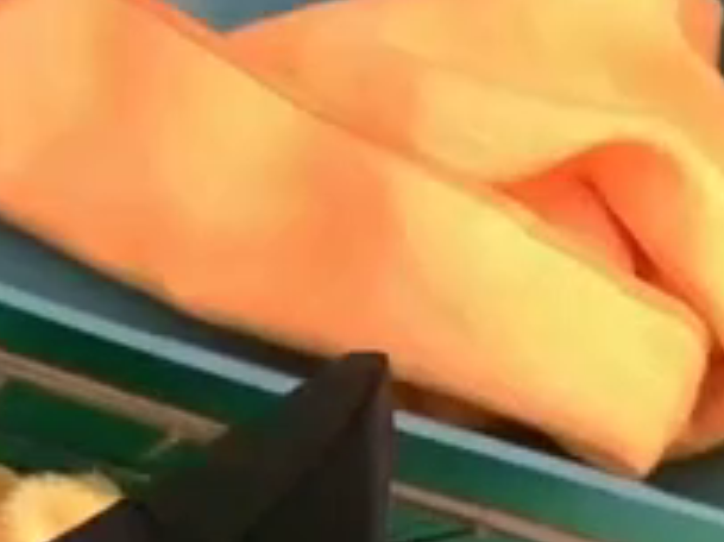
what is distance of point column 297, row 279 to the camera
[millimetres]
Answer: 291 millimetres
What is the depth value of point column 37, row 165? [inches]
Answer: 11.6 inches
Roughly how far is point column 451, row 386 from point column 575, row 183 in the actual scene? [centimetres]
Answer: 6.8 centimetres
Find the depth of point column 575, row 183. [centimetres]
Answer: 30.7 centimetres
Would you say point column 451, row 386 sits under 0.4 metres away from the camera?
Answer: Yes
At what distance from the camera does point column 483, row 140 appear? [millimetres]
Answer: 294 millimetres
